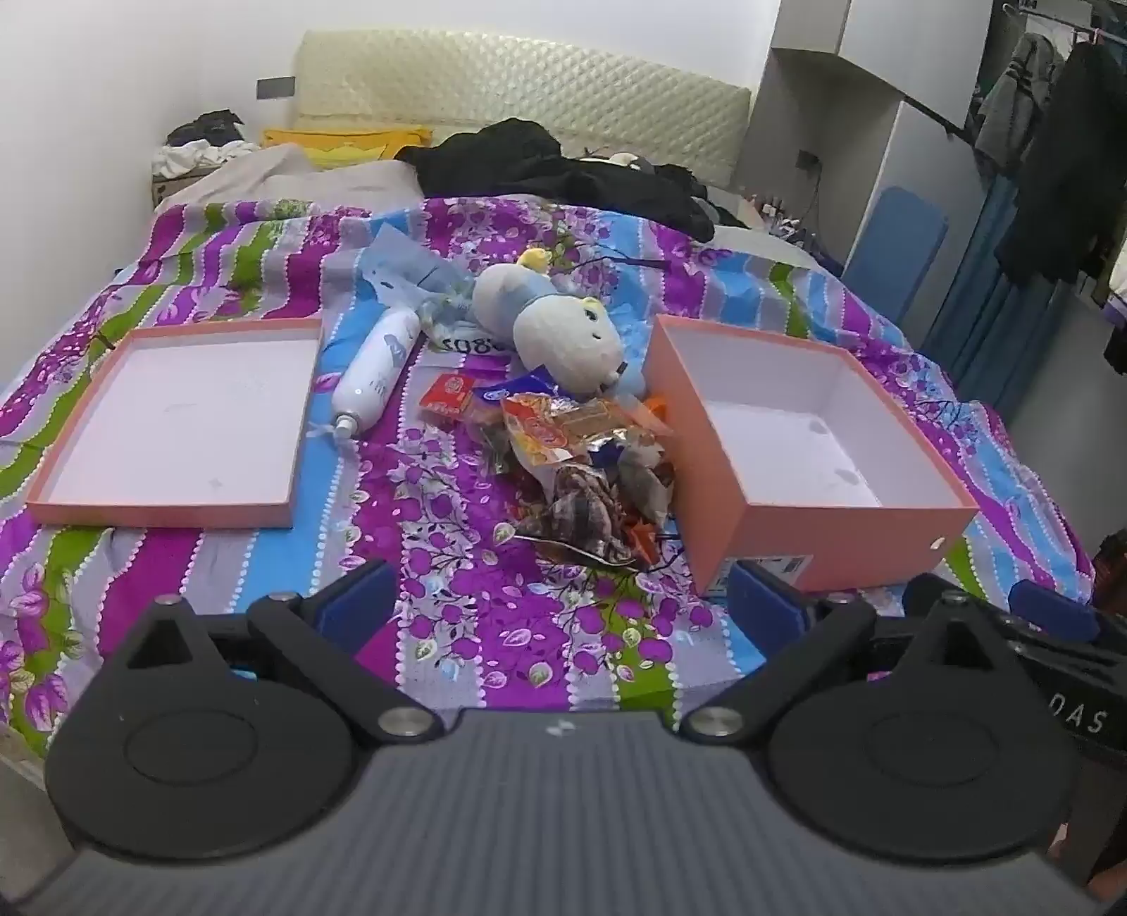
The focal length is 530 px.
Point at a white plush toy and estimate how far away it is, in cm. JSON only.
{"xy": [569, 335], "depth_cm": 58.9}
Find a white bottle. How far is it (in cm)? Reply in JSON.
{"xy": [361, 395], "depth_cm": 52.8}
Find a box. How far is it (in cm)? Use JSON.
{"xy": [804, 472], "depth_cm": 63.7}
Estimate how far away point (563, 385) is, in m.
0.621
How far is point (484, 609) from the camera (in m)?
0.416
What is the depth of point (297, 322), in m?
0.648
